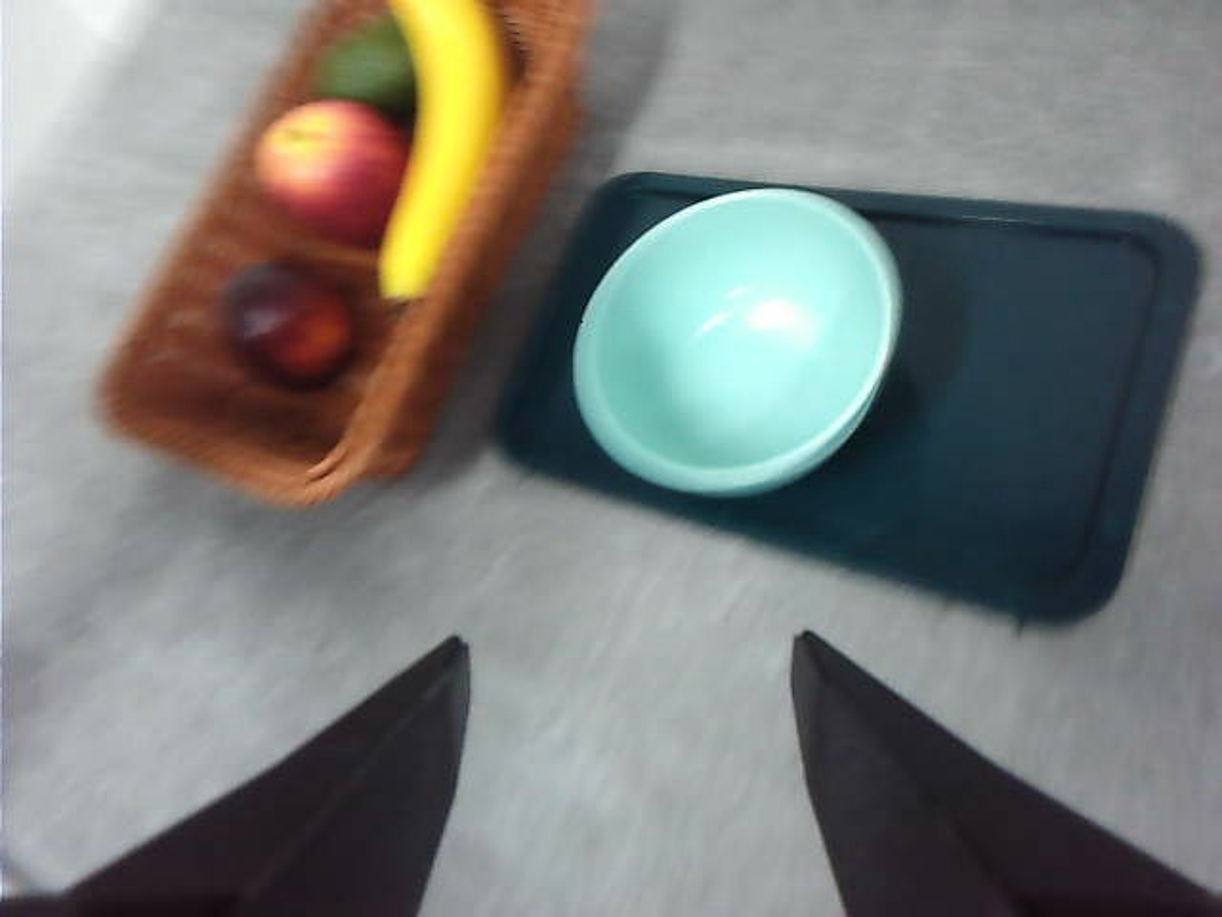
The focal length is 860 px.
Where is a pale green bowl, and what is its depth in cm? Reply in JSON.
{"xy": [739, 339], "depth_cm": 37.9}
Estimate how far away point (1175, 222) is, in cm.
33.0
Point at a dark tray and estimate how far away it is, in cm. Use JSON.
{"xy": [1032, 383], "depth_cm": 32.6}
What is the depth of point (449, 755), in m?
0.111
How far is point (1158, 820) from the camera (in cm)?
26.7
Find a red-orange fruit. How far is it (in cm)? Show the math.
Pixel: (333, 167)
Edges: (306, 226), (352, 102)
Size in the image = √((352 - 306)² + (226 - 102)²) = 132 px
Actual size ≈ 6.7 cm
Depth = focal length · actual size / size in the image = 860 · 6.7 / 132 = 43.7 cm
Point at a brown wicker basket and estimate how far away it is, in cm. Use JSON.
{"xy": [413, 373], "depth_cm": 37.4}
